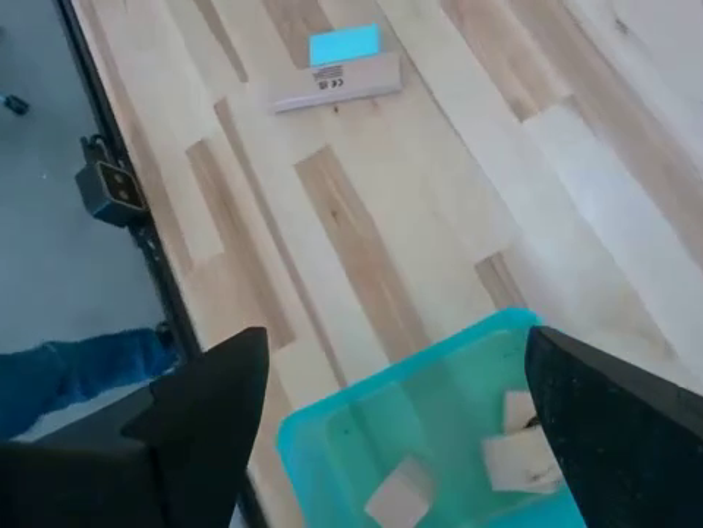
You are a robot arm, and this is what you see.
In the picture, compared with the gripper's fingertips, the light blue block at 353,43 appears higher.
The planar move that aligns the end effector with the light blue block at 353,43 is 1.1 cm left and 9.3 cm up.
